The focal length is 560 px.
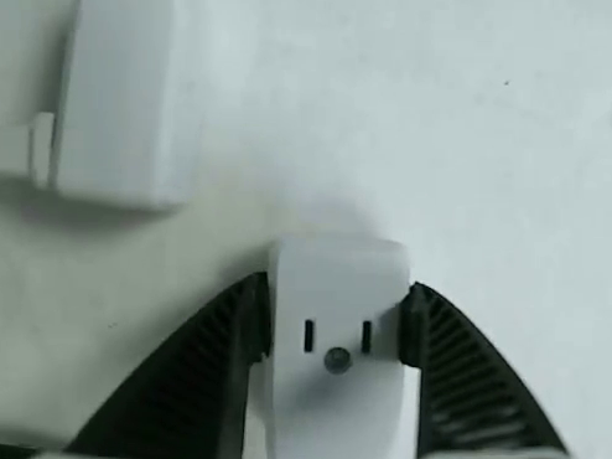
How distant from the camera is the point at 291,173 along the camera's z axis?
135 millimetres

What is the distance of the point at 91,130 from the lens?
0.104 meters

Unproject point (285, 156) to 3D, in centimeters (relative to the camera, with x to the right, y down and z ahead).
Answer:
(-0.5, -1.7, 13.5)

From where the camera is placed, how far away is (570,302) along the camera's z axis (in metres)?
0.142

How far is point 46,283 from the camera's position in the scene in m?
0.132

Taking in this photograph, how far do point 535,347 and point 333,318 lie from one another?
0.059 meters

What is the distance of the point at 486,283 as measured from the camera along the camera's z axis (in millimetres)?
140

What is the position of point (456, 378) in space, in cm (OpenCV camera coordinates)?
(2.7, 2.6, 9.9)

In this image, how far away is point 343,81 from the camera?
0.445ft

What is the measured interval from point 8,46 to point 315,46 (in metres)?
0.069

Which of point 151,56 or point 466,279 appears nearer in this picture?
point 151,56

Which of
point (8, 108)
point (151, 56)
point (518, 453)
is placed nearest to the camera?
point (518, 453)

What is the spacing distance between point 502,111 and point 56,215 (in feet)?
0.360

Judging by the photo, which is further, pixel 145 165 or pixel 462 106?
pixel 462 106

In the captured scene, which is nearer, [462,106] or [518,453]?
[518,453]

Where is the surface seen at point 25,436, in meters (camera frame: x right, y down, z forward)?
(-0.064, 0.047, 0.133)

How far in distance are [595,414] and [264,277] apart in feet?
0.304

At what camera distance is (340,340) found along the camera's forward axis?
0.390 ft

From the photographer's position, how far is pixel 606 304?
14.3cm

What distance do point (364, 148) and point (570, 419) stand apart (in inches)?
3.44

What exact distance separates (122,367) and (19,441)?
28mm

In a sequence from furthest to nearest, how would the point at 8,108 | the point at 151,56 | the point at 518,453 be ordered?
the point at 8,108 > the point at 151,56 > the point at 518,453

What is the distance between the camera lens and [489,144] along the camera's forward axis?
0.139 m
